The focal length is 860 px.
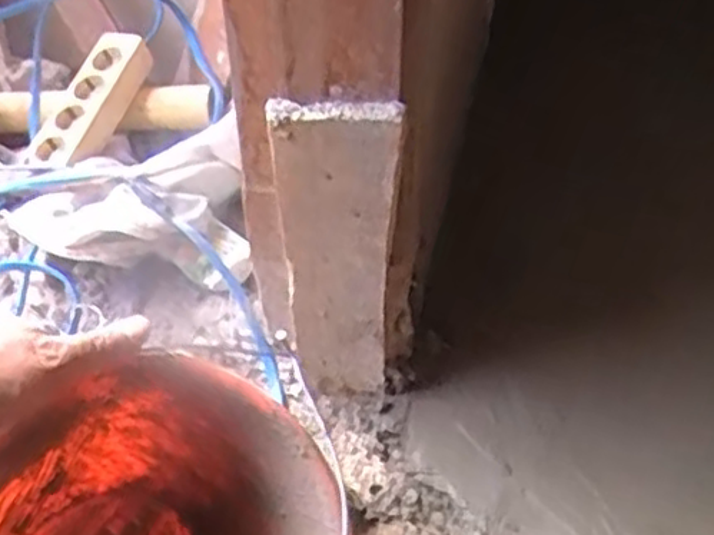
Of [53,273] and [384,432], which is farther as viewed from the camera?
[53,273]

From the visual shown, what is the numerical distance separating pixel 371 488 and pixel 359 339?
12.3 cm

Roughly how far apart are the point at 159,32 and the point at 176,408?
2.054 feet

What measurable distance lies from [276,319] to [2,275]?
1.121 feet

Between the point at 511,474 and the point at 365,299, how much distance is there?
0.590 feet

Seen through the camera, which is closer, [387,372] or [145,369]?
[145,369]

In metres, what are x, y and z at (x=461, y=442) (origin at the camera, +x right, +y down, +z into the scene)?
(0.086, 0.144, 0.711)

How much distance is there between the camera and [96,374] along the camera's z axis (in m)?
0.50

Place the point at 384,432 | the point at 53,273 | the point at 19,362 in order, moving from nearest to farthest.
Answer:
the point at 19,362 < the point at 384,432 < the point at 53,273

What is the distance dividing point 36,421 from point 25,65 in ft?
2.10

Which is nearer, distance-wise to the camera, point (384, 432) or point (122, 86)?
point (384, 432)

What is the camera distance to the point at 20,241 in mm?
873

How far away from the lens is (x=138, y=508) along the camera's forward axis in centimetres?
61.9

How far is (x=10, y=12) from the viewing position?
1.00 metres

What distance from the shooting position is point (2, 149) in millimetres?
972

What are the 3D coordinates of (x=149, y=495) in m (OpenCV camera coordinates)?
(-0.150, 0.165, 0.619)

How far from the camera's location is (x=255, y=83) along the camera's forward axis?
0.60 metres

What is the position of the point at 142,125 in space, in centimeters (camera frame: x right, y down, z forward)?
(-24.3, -16.1, 97.0)

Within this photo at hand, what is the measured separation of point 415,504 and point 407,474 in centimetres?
2.5

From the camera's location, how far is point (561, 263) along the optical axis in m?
1.28

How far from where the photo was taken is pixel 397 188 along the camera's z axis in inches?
23.87

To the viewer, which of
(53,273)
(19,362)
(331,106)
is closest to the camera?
(19,362)

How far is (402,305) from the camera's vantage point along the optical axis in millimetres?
712
